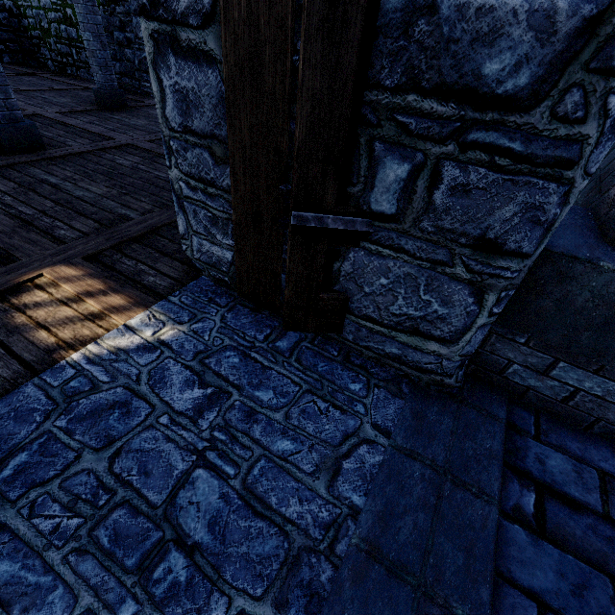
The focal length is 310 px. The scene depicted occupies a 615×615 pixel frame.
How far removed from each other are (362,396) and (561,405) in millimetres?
1283

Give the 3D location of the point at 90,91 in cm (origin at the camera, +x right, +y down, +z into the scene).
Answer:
(-664, -661, 942)

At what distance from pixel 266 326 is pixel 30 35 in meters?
17.4

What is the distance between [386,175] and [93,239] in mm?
2997

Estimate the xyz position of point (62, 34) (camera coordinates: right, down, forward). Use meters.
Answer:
(-8.62, -9.63, 10.84)

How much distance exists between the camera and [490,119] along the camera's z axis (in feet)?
3.85

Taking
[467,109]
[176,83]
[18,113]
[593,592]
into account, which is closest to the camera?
[467,109]

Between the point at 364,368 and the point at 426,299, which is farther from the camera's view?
the point at 364,368

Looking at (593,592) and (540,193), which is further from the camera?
(593,592)

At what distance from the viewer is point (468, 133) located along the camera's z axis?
48.4 inches

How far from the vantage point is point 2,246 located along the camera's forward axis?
285cm

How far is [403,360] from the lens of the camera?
204 centimetres

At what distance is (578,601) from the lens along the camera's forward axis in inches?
52.3

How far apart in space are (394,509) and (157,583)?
106 cm

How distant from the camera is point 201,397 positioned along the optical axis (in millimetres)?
1863

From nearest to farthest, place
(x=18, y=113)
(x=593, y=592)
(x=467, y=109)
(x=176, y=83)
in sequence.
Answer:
(x=467, y=109) → (x=593, y=592) → (x=176, y=83) → (x=18, y=113)

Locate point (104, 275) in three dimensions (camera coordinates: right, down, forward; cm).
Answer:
(-177, -28, 267)

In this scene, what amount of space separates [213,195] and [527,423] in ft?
8.38

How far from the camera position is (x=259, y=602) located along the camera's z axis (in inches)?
47.6

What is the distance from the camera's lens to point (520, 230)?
4.35 feet

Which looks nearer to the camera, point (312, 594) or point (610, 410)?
point (312, 594)

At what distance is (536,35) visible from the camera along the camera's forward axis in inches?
39.6

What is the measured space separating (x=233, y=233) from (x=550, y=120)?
1.78 meters
